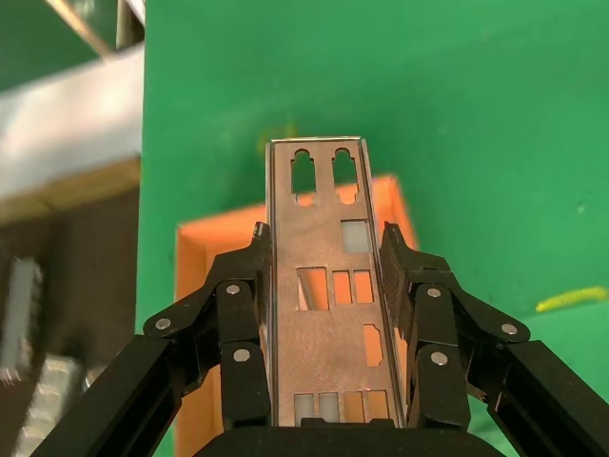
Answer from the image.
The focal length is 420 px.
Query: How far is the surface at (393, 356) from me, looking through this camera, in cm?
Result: 14.6 cm
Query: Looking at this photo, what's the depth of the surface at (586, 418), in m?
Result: 0.081 m
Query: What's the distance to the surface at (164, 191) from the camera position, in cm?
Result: 41.5 cm
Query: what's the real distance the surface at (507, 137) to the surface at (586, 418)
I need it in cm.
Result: 31.1 cm
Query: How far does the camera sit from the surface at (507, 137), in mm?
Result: 347 mm
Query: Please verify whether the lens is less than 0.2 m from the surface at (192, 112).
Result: no
